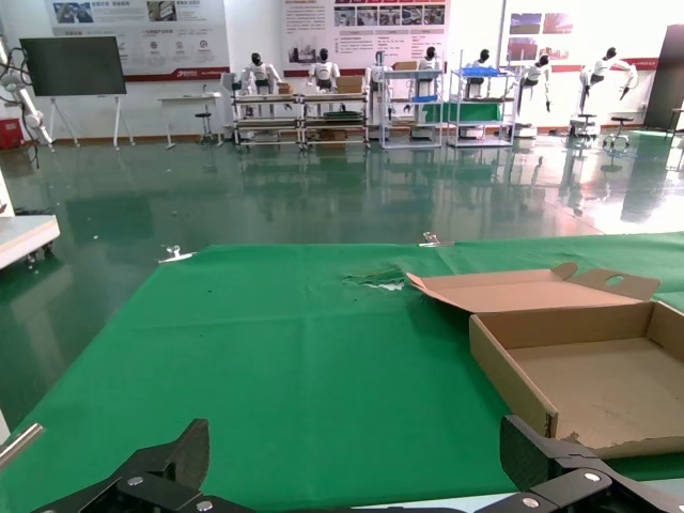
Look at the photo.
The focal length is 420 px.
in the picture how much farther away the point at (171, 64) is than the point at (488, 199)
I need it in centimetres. 193
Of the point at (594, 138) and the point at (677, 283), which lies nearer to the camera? point at (677, 283)
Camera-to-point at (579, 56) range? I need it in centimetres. 536
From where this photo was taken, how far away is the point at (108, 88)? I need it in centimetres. 505
